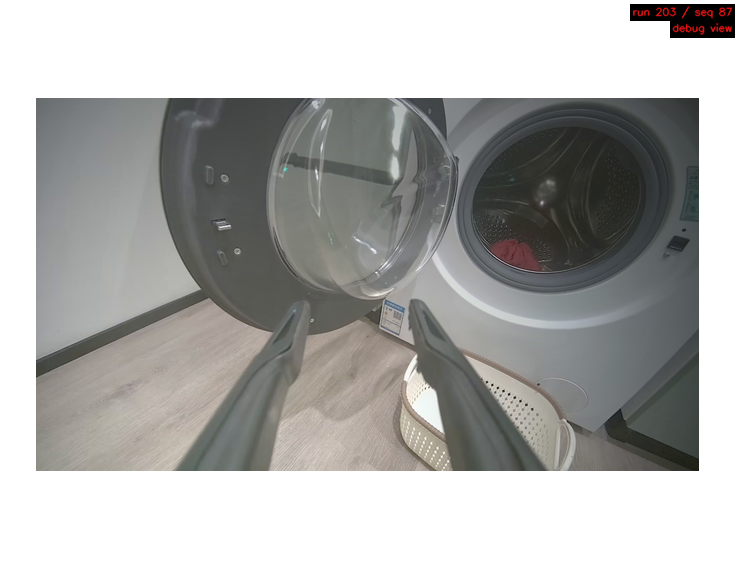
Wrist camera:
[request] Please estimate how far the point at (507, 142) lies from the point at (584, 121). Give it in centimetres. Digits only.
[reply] 11.2
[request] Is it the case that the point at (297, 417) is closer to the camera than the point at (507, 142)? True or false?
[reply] False
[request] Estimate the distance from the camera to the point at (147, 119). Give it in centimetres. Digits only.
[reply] 63.6
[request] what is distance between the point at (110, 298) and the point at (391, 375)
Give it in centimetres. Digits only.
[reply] 86.9
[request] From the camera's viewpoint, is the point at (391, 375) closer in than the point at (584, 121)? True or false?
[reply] False
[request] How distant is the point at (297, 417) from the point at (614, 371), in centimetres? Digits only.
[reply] 69.4
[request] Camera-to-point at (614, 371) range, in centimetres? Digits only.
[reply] 48.9
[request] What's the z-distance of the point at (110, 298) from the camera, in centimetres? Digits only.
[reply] 73.7
